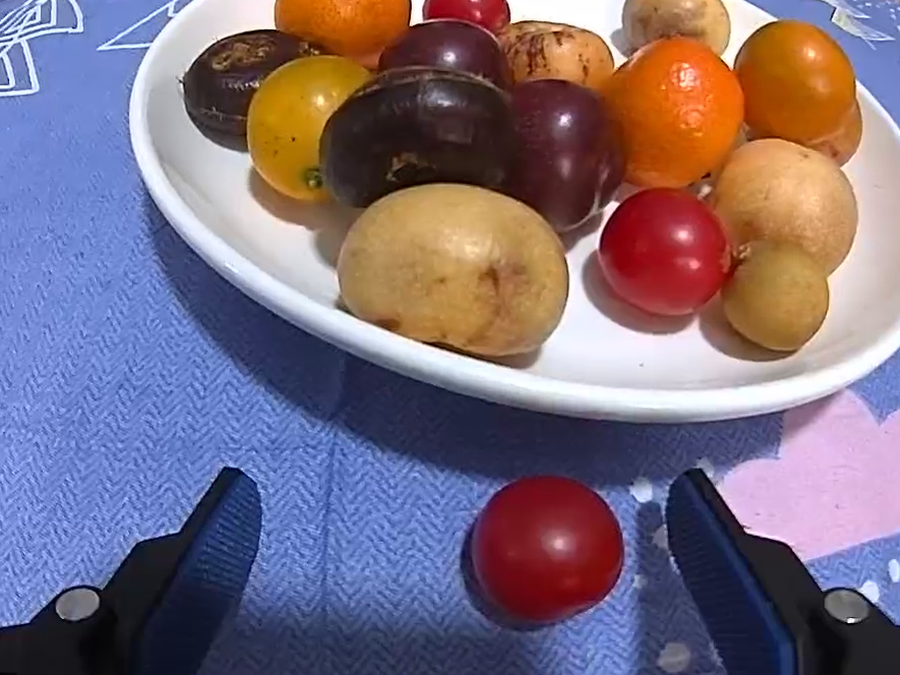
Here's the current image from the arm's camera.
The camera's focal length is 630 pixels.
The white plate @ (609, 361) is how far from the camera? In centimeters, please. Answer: Roughly 13.6 centimeters
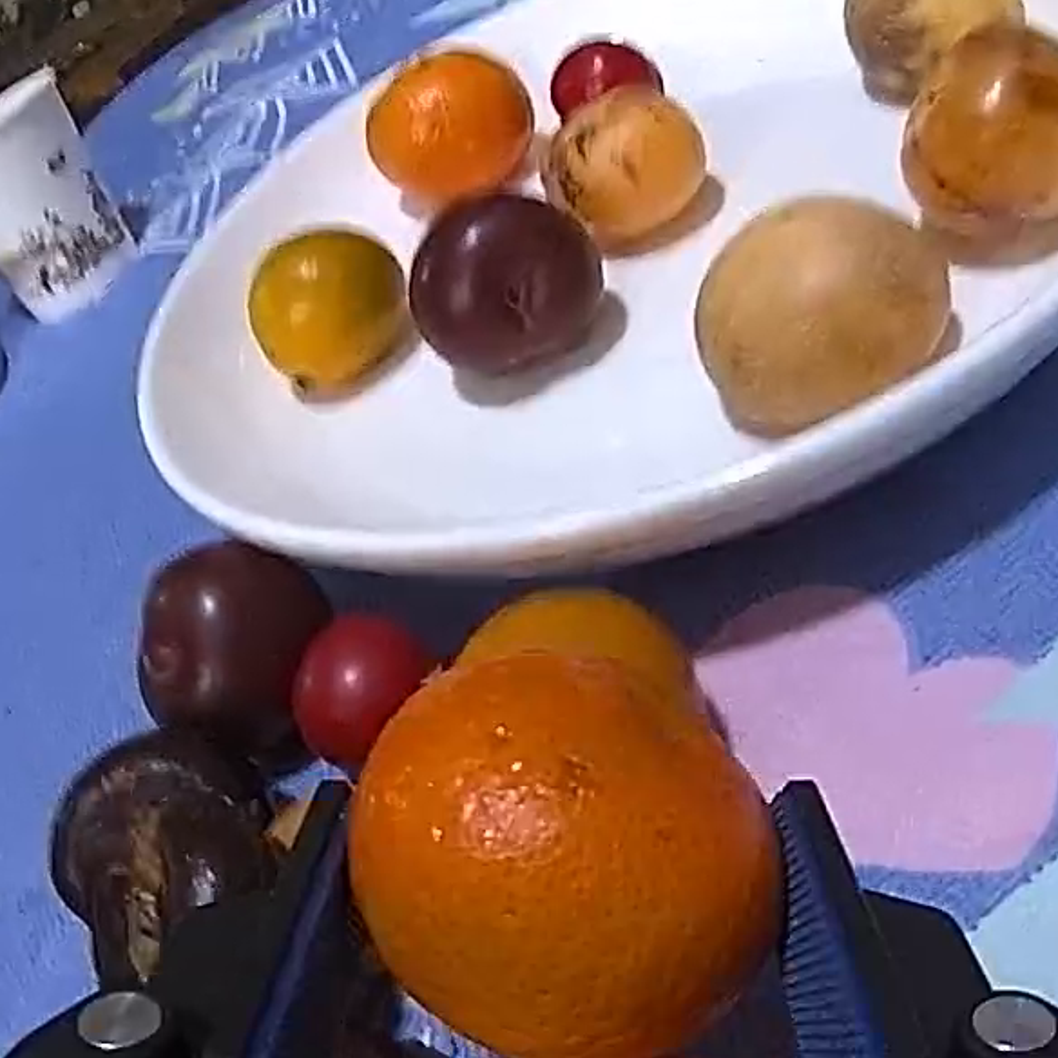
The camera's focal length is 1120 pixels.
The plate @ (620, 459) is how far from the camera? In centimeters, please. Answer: Roughly 21.0 centimeters
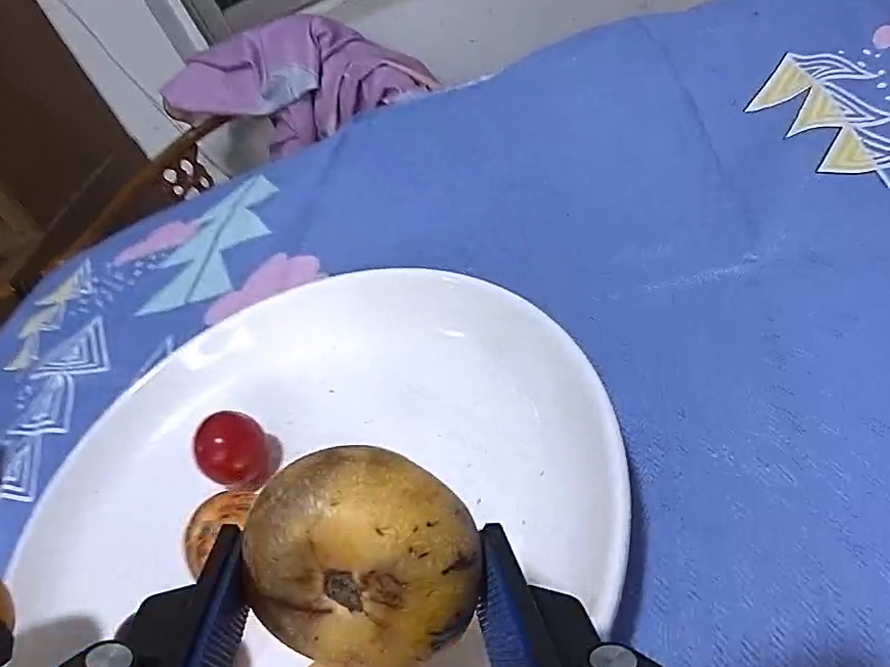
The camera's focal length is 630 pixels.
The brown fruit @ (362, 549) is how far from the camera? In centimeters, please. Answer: Roughly 9.8 centimeters
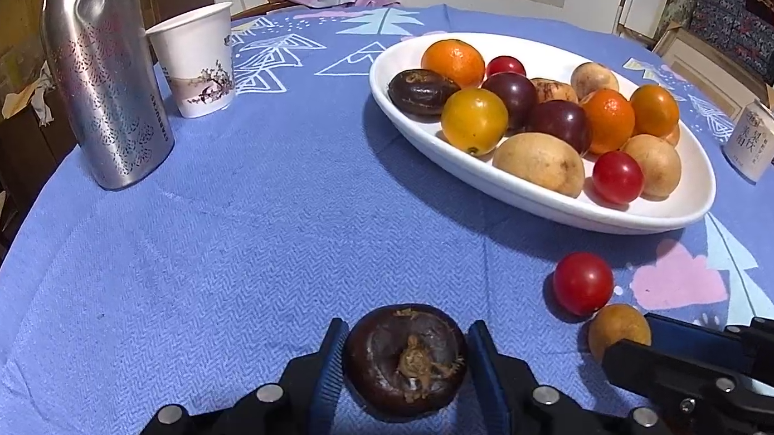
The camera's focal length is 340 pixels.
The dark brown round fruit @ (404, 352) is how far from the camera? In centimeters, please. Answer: Roughly 9.7 centimeters
